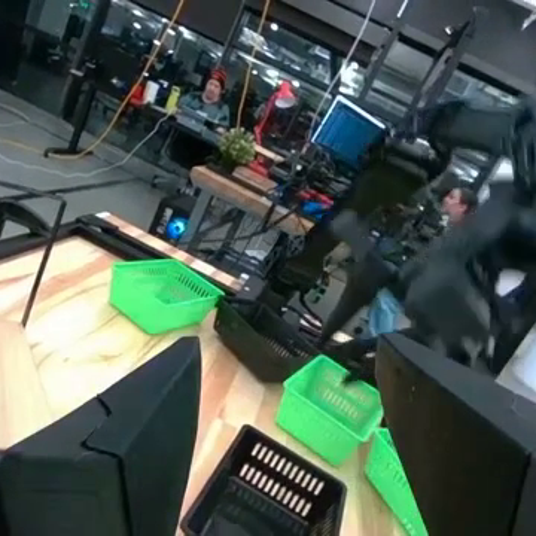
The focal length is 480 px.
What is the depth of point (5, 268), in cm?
63.2
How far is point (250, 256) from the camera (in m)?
3.065
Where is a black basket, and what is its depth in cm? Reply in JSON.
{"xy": [270, 496], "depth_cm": 47.0}
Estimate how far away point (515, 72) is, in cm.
378.6
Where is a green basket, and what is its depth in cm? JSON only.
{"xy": [170, 283], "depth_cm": 78.2}
